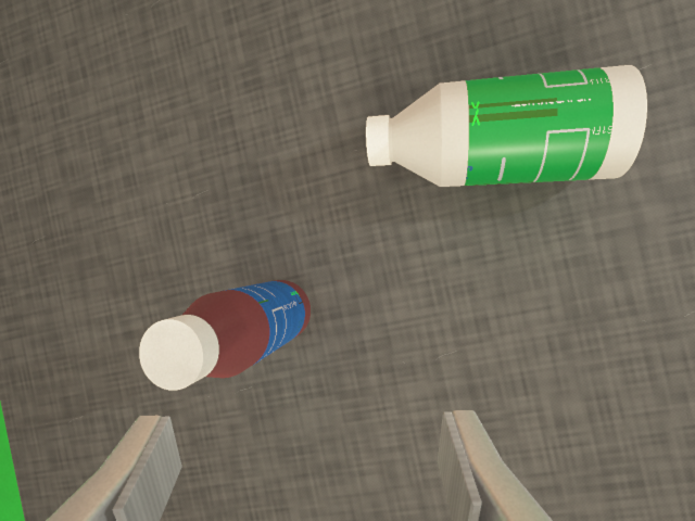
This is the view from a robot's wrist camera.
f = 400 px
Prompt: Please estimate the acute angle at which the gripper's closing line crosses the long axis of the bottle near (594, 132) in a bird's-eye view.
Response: 0 deg.

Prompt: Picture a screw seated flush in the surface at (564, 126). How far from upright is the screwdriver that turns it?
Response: 14 deg.

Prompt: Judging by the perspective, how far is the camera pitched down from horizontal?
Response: 79 deg.

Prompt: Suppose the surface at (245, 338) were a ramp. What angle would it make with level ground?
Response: 70 deg.

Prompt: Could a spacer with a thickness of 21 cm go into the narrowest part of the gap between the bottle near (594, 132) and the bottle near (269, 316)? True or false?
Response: False.

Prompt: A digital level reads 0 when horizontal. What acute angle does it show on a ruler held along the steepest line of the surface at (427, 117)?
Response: 33 deg.

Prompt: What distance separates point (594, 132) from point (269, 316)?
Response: 19 cm.

